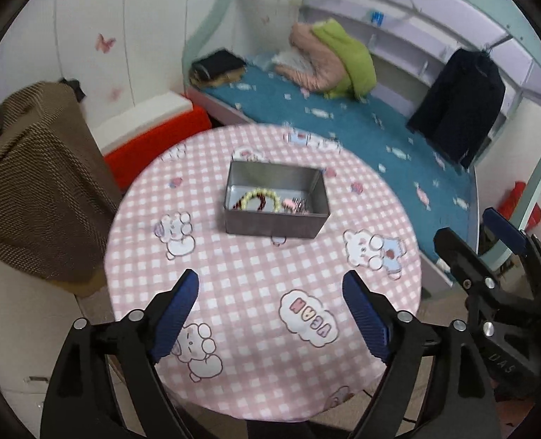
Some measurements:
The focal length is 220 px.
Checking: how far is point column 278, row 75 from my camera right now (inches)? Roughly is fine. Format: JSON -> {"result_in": 52}
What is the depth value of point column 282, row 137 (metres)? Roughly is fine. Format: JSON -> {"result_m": 0.46}
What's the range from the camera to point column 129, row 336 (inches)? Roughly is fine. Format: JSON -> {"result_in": 2}
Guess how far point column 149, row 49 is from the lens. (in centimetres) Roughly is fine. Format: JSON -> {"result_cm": 80}
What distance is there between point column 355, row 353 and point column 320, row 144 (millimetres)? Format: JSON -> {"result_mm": 427}
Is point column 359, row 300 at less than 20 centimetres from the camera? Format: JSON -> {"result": true}
